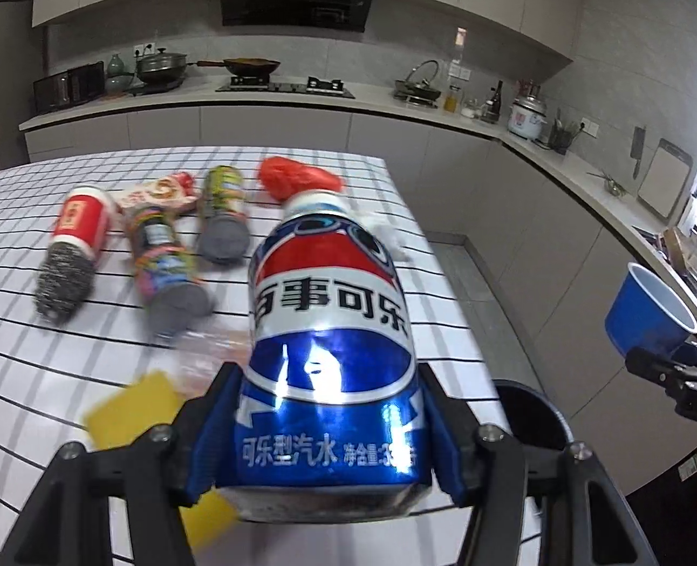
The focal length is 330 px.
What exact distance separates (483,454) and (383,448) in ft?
0.081

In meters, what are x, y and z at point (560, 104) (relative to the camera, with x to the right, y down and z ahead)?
(1.468, -1.199, 1.660)

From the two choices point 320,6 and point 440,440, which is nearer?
point 440,440

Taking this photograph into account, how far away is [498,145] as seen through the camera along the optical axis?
5.278 feet

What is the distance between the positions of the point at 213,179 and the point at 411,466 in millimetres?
337

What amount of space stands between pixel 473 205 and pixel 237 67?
1.605 meters

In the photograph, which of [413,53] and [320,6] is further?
[413,53]

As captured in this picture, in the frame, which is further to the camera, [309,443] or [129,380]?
[129,380]

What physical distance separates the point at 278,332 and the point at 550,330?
1516 mm

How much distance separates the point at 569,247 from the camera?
1162 mm

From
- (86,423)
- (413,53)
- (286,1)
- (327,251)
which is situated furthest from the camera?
(413,53)

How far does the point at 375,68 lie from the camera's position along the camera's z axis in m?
1.801

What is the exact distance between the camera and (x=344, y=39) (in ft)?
5.417

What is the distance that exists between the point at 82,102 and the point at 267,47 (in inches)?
48.65

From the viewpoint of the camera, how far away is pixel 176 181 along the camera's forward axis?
35.7cm

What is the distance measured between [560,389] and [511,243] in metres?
0.785

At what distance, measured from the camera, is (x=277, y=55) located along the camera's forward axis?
5.490ft

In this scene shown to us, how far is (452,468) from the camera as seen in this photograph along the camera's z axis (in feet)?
0.221

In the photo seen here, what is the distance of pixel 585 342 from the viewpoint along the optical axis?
1055 millimetres

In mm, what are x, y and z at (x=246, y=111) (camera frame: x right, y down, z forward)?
(-488, -847, 1414)

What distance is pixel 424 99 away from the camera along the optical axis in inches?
67.80

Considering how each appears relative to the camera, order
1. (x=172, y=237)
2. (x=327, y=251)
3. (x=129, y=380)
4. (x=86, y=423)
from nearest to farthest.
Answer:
1. (x=327, y=251)
2. (x=86, y=423)
3. (x=129, y=380)
4. (x=172, y=237)

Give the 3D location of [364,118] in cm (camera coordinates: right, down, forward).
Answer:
(9.1, -82.6, 151.5)
